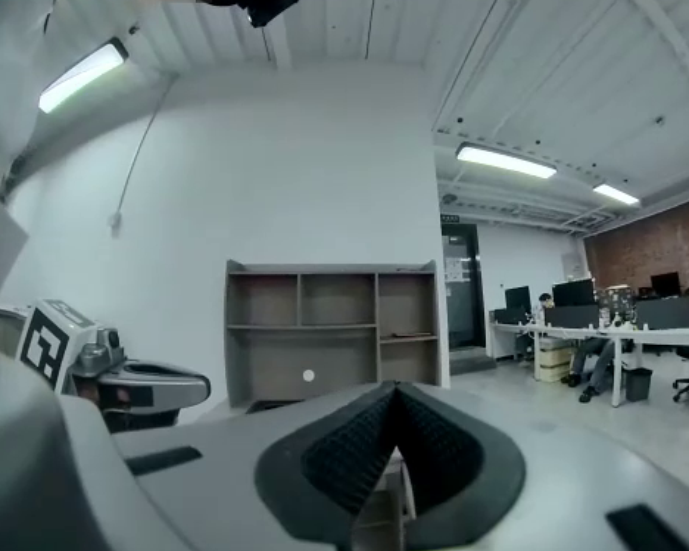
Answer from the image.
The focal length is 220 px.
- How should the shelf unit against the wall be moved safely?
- Take out anything loose first, then hold it firmly by both sides and keep it upright.
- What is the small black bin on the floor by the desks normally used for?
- It is normally used for collecting trash.
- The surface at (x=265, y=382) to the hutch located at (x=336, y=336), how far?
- 0.393 m
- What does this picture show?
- A wide-angle view past a gripper's dark fingers shows a grey shelf unit against a white wall, with a second gripper-like device carrying a black-and-white marker on the left and office desks with monitors and a seated person on the right.
